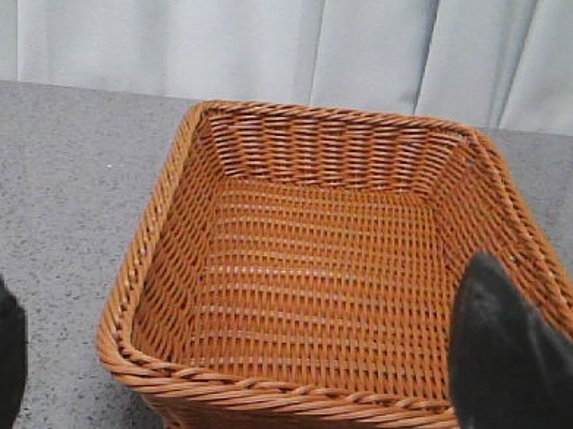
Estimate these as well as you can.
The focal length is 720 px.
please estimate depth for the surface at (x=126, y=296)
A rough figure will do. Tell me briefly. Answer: Roughly 351mm from the viewpoint.
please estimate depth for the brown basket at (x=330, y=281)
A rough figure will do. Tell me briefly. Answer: Roughly 481mm from the viewpoint.
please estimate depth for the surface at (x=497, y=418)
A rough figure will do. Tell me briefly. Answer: Roughly 97mm from the viewpoint.
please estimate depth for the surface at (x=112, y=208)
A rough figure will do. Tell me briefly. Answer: Roughly 553mm from the viewpoint.
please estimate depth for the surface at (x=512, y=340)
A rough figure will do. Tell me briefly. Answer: Roughly 94mm from the viewpoint.
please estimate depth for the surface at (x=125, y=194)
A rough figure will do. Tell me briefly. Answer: Roughly 574mm from the viewpoint.
